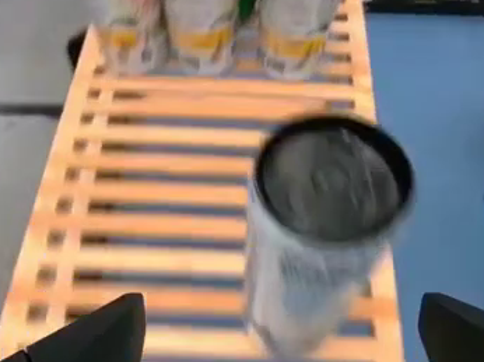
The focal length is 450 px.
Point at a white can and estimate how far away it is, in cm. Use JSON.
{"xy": [300, 0], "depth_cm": 30.2}
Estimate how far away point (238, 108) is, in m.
0.383
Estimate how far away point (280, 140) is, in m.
0.166
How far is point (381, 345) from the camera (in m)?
0.287
